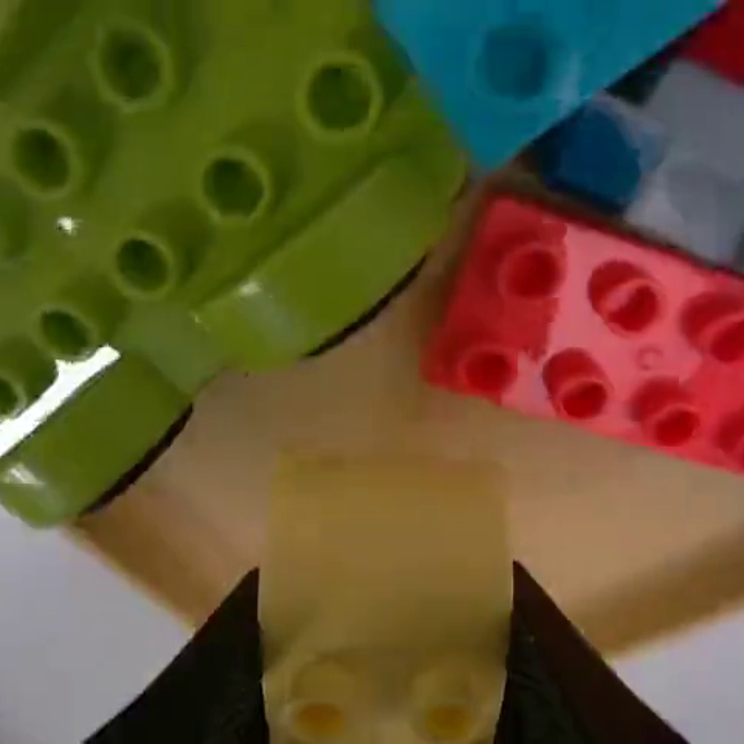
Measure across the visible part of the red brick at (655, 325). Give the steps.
Physical size ≈ 3.1 cm
Endpoints: (615, 436), (682, 253)
Apparent size = √((682 − 615)² + (436 − 253)²) = 195 px
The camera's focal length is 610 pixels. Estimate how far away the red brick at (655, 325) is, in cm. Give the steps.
Distance = focal length × physical size / apparent size = 610 × 3.1 / 195 = 9.7 cm
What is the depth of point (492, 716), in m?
0.073
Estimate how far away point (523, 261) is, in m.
0.085
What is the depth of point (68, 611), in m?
0.146
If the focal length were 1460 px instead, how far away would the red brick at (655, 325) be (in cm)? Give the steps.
Distance = focal length × physical size / apparent size = 1460 × 3.1 / 195 = 23.2 cm
